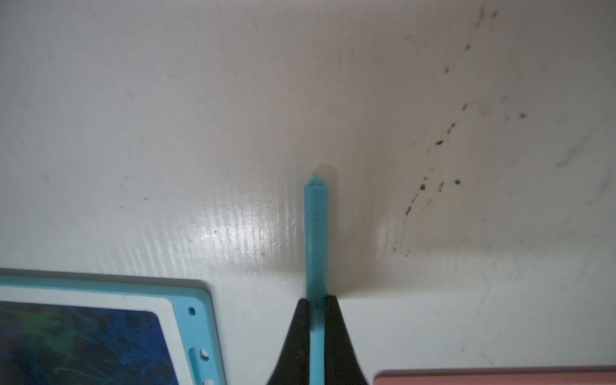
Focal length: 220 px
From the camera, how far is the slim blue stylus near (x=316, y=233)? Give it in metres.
The slim blue stylus near (x=316, y=233) sits about 0.082 m away.

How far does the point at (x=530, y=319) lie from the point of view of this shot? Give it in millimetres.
Approximately 102 mm.

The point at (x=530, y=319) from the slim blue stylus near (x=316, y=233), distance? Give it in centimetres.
Close to 11.2 cm.

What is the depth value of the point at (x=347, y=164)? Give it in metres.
The camera is 0.079 m from the point at (x=347, y=164).

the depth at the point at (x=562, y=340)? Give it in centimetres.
Close to 10.5 cm.

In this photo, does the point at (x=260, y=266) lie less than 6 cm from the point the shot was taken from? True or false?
False.

